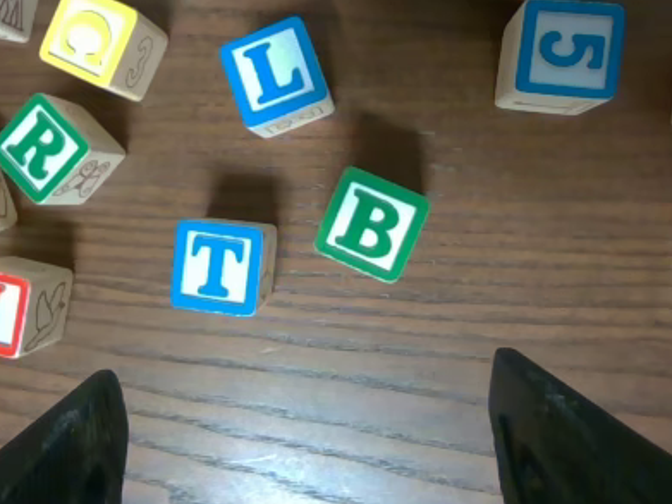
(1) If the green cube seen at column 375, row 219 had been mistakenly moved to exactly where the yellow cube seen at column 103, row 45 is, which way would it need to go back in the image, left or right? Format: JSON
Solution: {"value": "right"}
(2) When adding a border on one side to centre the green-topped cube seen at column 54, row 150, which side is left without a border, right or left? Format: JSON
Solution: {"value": "right"}
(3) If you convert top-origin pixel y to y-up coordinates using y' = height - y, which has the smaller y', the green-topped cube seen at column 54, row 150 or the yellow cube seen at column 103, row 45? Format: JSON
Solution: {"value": "the green-topped cube"}
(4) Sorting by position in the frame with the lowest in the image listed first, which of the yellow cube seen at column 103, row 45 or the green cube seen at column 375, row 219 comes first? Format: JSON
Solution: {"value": "the green cube"}
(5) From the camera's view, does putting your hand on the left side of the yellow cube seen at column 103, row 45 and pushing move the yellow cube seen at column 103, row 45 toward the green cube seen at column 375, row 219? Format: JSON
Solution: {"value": "yes"}
